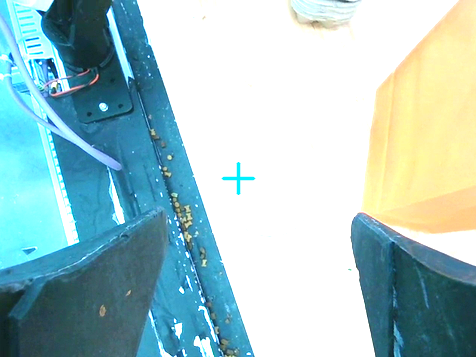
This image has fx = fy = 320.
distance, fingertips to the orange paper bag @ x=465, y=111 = 23.0 cm
